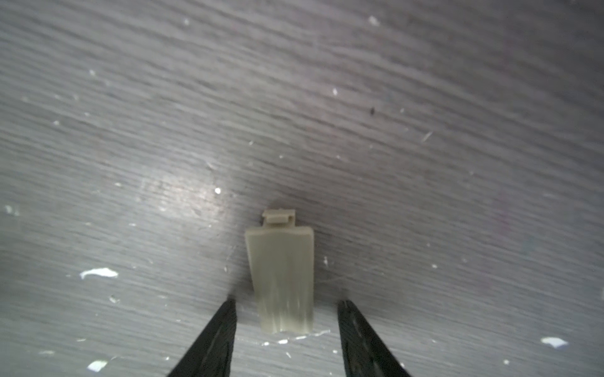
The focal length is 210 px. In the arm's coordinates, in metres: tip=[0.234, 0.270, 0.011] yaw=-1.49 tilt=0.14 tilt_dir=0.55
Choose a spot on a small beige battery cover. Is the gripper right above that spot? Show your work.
Small beige battery cover: at (284, 301)
Going straight down, the gripper lands at: (285, 311)
Offset right in the image ≈ 0.000 m
Offset up in the image ≈ 0.012 m
Image right, in the arm's axes = (cos(yaw), sin(yaw)) = (cos(-1.49), sin(-1.49)) = (0.081, -0.997)
Image up, in the arm's axes = (-sin(yaw), cos(yaw)) = (0.997, 0.081)
Move = offset right * image right + offset up * image up = 0.000 * (0.081, -0.997) + 0.012 * (0.997, 0.081) = (0.012, 0.001) m
Target = tip + move = (0.234, 0.270) + (0.012, 0.001) = (0.246, 0.271) m
Length of the move = sqrt(0.012^2 + 0.001^2) = 0.012 m
Lined up (within 0.02 m)? 0.012 < 0.02, so yes
